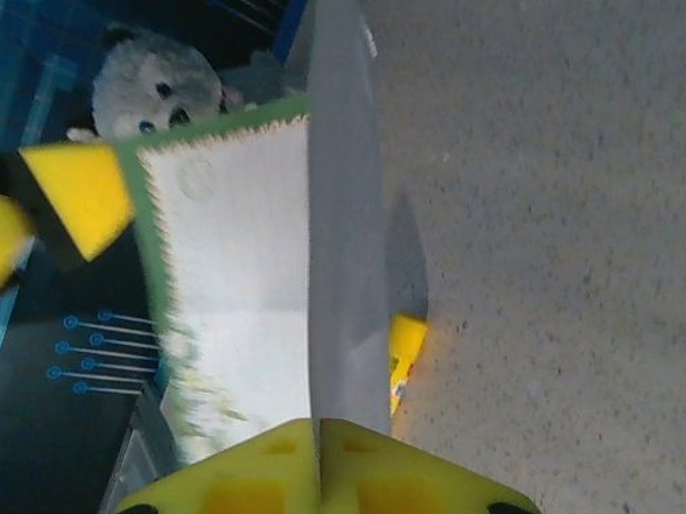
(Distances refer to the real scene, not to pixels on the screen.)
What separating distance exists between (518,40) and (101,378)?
65.2 centimetres

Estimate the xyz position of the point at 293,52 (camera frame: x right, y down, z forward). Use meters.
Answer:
(-0.060, -0.248, 0.639)

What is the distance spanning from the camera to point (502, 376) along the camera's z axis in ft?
1.100

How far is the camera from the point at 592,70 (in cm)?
33.5

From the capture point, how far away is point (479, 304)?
36.0cm

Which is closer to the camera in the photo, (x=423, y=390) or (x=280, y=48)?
(x=423, y=390)

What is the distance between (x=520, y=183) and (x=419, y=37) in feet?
0.619

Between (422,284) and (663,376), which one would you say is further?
(422,284)

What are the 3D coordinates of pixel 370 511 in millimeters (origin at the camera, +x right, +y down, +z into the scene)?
(4, 34, 71)

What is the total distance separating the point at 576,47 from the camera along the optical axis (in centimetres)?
34.8

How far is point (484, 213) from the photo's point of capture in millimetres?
374

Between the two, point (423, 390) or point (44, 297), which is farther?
point (44, 297)

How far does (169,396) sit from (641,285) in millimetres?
572

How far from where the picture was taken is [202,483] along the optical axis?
0.225ft

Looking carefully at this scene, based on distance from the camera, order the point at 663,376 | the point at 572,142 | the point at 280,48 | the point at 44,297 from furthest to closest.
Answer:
the point at 280,48 → the point at 44,297 → the point at 572,142 → the point at 663,376

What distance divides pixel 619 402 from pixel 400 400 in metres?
0.151

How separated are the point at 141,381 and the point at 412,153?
53.7 cm

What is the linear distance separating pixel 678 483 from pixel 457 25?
350 millimetres

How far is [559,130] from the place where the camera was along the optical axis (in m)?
0.343

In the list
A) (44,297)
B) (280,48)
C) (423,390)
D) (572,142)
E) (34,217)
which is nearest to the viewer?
(34,217)

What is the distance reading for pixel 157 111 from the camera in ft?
1.390

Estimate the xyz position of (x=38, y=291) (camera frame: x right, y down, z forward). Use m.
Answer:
(-0.376, 0.042, 0.637)

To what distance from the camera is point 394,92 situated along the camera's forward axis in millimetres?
477
